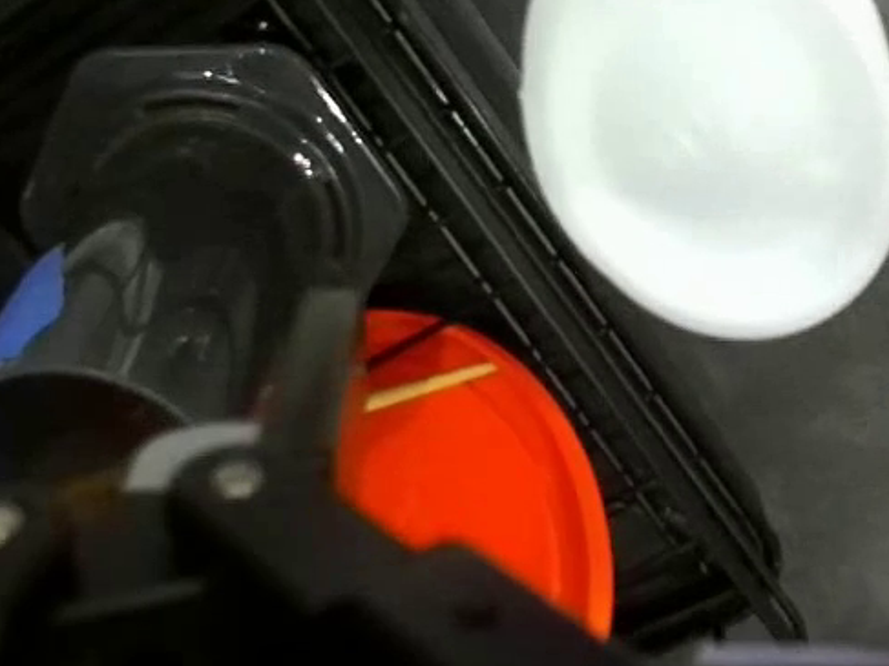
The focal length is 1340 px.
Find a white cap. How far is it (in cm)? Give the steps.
Location: (711, 88)
Endpoints: (532, 155), (888, 48)
Span in pixels = sqrt((888 - 532)**2 + (155 - 48)**2) = 372 px
Actual span ~ 4.9 cm
Distance = focal length * actual span / span in pixels = 1340 * 4.9 / 372 = 17.7 cm
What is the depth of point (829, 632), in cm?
47.9
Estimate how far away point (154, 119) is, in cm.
34.2
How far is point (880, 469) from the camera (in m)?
0.450
